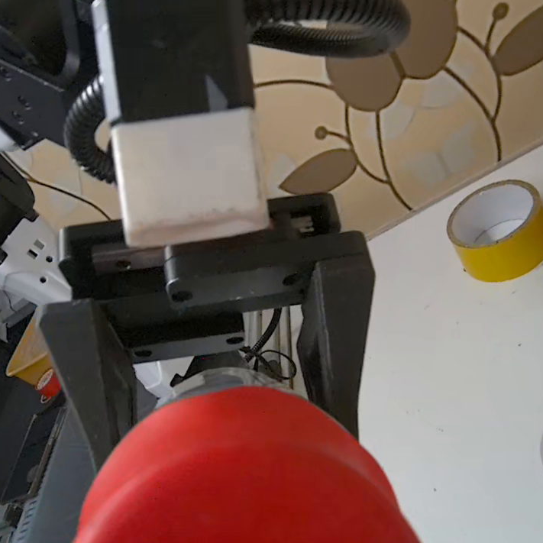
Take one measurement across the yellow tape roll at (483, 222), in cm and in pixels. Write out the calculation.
True span ≈ 10.1 cm
Edge pixels: (480, 189), (522, 273)
Span in the image = √((522 − 480)² + (273 − 189)²) = 94 px
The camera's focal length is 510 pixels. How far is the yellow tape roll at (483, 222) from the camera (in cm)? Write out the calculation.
Distance from the camera = focal length × true span ÷ span in the image = 510 × 10.1 ÷ 94 = 54.8 cm
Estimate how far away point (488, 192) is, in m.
0.546
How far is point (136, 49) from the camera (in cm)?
9.3
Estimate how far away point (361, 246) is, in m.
0.170
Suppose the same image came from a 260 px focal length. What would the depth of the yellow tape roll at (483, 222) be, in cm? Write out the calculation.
Distance from the camera = focal length × true span ÷ span in the image = 260 × 10.1 ÷ 94 = 27.9 cm
